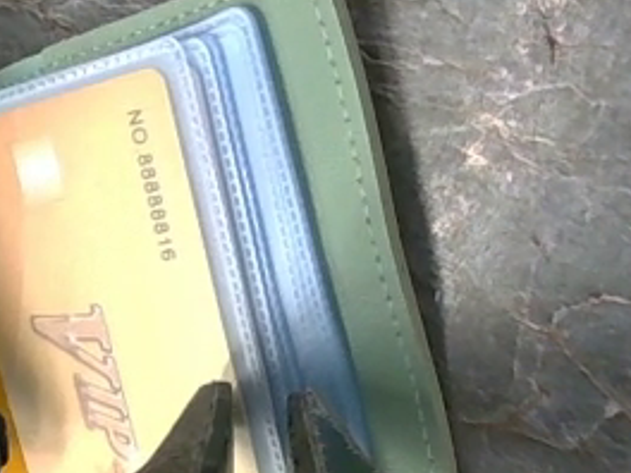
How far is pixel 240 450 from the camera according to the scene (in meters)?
0.15

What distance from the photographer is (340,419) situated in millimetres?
147

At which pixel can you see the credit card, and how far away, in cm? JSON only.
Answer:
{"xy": [72, 249], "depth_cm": 16.2}

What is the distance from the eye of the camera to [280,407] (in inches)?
5.87

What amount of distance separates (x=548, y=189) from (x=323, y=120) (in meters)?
0.03

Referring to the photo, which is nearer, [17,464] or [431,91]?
[431,91]

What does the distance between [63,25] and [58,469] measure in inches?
3.30

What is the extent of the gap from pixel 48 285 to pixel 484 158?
0.262 feet

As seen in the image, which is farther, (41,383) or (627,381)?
(41,383)

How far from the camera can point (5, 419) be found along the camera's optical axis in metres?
0.17

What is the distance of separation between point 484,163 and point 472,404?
0.119ft

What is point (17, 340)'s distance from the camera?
0.560ft

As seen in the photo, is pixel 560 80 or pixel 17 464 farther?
pixel 17 464

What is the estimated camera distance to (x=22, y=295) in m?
0.17

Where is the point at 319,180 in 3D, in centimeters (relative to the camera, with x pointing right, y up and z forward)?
(0.0, 0.8, 14.3)

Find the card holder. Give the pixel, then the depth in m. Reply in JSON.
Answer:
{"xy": [352, 127], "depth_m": 0.140}

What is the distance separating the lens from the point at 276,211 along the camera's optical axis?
0.476 ft

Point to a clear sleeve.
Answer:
[230,151]

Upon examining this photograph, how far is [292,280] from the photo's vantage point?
0.15 m

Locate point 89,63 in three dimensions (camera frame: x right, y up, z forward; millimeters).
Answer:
(-38, 29, 159)
